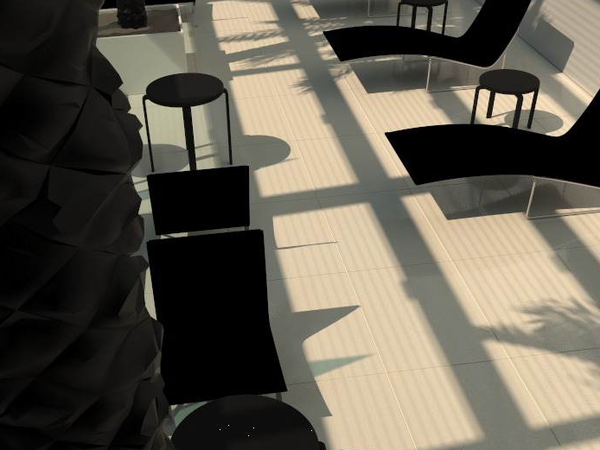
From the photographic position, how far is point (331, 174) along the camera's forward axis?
7050 millimetres

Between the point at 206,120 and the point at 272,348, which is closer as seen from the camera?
the point at 272,348

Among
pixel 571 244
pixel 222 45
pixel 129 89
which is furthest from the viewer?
pixel 222 45

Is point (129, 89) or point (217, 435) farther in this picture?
point (129, 89)

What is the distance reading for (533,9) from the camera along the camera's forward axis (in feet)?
32.2

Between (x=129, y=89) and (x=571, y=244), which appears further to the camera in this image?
(x=129, y=89)

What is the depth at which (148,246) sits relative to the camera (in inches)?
178

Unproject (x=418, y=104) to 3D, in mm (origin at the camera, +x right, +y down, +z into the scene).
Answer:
(1252, -1252, 8330)

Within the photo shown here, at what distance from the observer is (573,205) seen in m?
6.56

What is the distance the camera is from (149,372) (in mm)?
679

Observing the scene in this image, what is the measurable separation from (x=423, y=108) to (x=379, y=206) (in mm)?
2097

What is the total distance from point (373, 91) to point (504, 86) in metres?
1.68

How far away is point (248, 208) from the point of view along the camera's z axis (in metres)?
5.60

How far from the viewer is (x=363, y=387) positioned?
184 inches

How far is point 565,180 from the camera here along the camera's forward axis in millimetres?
6233

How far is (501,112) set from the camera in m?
8.14

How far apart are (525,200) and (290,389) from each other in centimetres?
304

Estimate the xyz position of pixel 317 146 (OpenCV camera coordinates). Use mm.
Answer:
(167, -752, 7527)

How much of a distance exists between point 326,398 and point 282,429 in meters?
1.26

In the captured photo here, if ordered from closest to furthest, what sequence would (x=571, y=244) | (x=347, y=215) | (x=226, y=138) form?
1. (x=571, y=244)
2. (x=347, y=215)
3. (x=226, y=138)

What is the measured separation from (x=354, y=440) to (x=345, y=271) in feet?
5.57

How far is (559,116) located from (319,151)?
256 centimetres

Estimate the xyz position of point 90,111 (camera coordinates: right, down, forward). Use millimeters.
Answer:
(-145, -78, 529)
